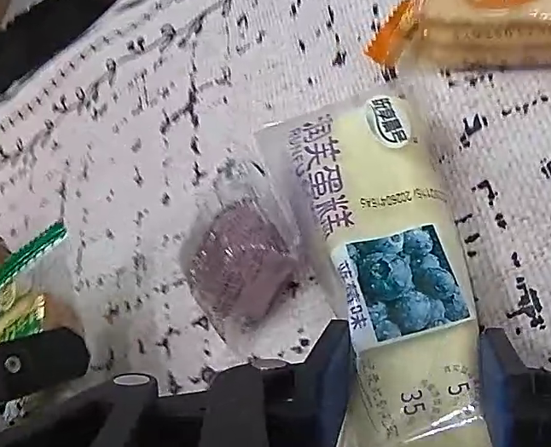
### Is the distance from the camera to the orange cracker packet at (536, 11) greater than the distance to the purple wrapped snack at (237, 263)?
No.

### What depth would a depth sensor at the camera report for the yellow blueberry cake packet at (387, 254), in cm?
Approximately 13.8 cm.

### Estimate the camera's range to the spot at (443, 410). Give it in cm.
Approximately 12.1 cm.

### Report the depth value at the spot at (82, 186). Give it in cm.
Approximately 32.1 cm.

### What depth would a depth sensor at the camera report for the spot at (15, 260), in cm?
Approximately 23.9 cm.

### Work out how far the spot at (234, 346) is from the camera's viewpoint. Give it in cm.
Approximately 22.1 cm.

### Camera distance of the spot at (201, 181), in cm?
Approximately 26.5 cm.

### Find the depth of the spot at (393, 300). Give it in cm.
Approximately 13.3 cm.

